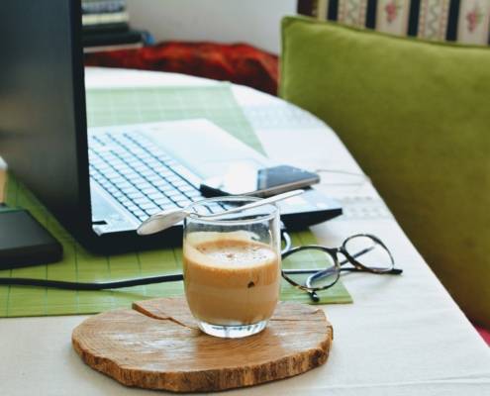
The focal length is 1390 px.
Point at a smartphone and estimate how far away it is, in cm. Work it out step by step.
Location: (257, 180)
Endpoints: (201, 185), (319, 176)
Size in pixels = √((319 − 201)² + (185 − 176)²) = 118 px
Physical size ≈ 11.7 cm
Distance from the camera = focal length × physical size ÷ size in pixels = 1390 × 11.7 ÷ 118 = 137.8 cm
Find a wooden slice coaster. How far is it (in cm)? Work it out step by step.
Location: (197, 353)
Endpoints: (74, 347), (328, 347)
Size in pixels = 328 − 74 = 254 px
Physical size ≈ 19.6 cm
Distance from the camera = focal length × physical size ÷ size in pixels = 1390 × 19.6 ÷ 254 = 107.3 cm
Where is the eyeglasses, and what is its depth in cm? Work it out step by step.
Location: (335, 262)
Endpoints: (282, 272), (390, 252)
Size in pixels = √((390 − 282)² + (272 − 252)²) = 110 px
Physical size ≈ 9.9 cm
Distance from the camera = focal length × physical size ÷ size in pixels = 1390 × 9.9 ÷ 110 = 125.1 cm
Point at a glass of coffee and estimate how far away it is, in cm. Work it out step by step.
Location: (232, 266)
Endpoints: (232, 197), (233, 337)
Size in pixels = √((233 − 232)² + (337 − 197)²) = 140 px
Physical size ≈ 10.8 cm
Distance from the camera = focal length × physical size ÷ size in pixels = 1390 × 10.8 ÷ 140 = 107.2 cm
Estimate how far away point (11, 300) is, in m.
1.165
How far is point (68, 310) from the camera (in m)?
1.153
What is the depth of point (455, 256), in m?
1.685
